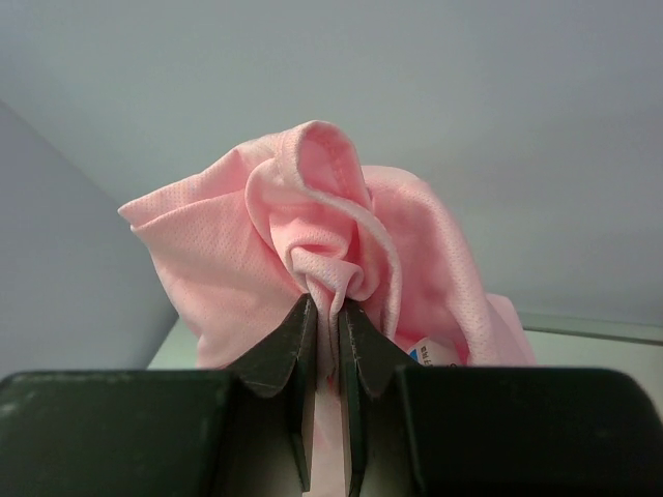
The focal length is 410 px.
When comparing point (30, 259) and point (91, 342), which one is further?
point (91, 342)

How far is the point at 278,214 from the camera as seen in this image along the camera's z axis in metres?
0.14

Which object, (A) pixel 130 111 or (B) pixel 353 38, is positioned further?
(A) pixel 130 111

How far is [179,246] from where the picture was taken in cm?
14.9

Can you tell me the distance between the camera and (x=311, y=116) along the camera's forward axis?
0.47 m

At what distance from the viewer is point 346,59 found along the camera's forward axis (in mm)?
392

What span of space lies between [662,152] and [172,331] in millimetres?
903

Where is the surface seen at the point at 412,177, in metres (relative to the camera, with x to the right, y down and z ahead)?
(0.029, -0.023, 0.137)

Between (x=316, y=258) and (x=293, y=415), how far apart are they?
0.183 ft

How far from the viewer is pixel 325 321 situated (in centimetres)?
12.3

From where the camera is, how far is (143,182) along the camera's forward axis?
0.73 meters

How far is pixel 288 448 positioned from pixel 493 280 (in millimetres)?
557

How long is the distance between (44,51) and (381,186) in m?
0.63

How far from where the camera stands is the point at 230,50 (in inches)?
17.06

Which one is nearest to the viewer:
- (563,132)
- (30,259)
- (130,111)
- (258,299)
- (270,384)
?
(270,384)

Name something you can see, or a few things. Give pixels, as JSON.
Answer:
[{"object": "small label", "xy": [419, 352]}]

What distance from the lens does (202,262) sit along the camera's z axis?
0.15 m

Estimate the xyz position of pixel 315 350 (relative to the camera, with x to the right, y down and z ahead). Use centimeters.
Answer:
(-0.4, 3.0, 12.0)
